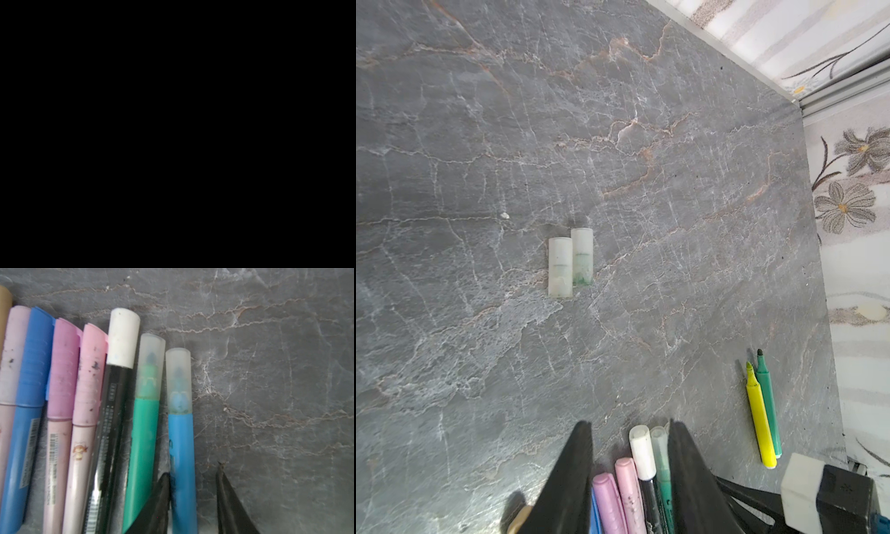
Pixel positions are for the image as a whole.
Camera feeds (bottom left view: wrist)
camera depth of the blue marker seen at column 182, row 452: 8.6 cm
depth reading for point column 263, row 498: 9.3 cm
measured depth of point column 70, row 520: 10.1 cm
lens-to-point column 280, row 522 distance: 9.2 cm
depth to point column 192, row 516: 8.6 cm
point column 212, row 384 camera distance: 9.6 cm
